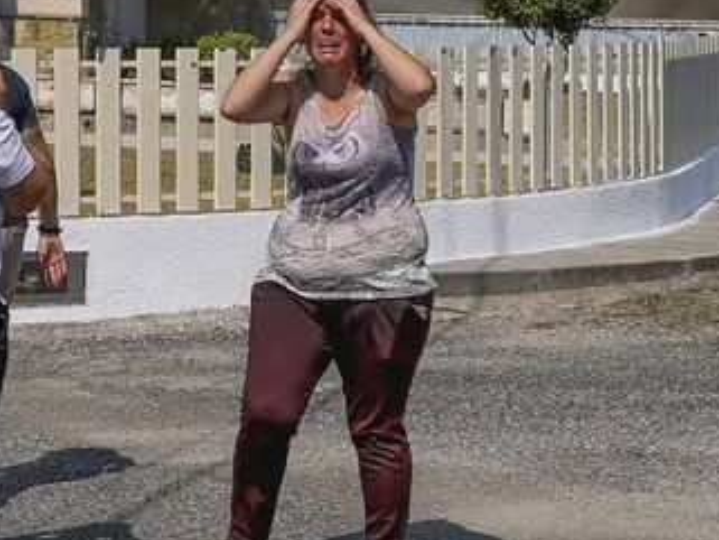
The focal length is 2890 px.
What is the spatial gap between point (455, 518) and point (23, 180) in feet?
6.41

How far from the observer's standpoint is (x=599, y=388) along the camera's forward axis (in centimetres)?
1150

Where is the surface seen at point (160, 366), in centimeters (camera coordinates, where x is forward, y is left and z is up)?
(1216, 83, -40)

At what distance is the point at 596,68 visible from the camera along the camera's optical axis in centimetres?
1688

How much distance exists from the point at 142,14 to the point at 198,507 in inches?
966

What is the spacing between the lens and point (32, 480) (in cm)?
926

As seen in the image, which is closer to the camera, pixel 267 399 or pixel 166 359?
pixel 267 399

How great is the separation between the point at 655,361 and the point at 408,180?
5.17m

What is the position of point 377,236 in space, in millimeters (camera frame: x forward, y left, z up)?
(7354, -46, 85)

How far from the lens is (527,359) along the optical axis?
492 inches

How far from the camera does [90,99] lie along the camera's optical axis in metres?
13.6

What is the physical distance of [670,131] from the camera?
1884cm

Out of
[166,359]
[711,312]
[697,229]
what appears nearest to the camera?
[166,359]

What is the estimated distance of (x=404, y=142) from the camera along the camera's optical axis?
7.48 m

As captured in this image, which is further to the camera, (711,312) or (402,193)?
(711,312)

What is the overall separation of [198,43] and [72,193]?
1697 centimetres

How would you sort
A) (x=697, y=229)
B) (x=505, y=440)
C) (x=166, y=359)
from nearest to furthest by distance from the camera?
(x=505, y=440) → (x=166, y=359) → (x=697, y=229)

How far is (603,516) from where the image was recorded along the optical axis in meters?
8.59

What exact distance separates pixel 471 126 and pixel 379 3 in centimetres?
3581

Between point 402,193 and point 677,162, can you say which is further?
point 677,162

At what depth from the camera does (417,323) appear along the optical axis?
741cm

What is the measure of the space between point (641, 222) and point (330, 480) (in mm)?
8628

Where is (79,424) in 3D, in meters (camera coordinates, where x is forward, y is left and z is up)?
(10.50, 1.00, -0.56)
